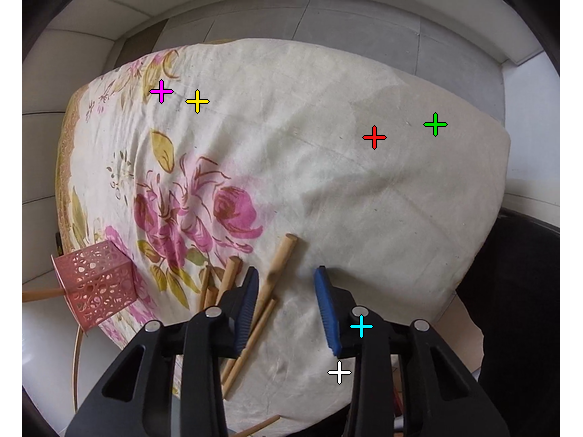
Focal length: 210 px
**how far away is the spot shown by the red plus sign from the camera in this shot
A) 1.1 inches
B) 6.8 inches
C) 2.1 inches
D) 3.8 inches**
D)

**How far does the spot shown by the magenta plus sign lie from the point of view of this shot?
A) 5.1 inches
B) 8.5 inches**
A)

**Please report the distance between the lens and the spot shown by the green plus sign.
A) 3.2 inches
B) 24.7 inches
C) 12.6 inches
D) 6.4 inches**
A)

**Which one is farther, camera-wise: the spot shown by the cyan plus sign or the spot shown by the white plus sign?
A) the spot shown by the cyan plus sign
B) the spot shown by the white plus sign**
B)

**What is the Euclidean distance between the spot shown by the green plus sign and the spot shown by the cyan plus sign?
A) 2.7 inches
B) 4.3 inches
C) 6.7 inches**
B)

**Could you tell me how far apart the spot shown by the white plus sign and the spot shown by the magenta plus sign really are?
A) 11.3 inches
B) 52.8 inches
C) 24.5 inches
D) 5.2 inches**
A)

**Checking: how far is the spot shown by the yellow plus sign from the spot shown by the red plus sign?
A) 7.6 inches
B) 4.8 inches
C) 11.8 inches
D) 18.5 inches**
B)

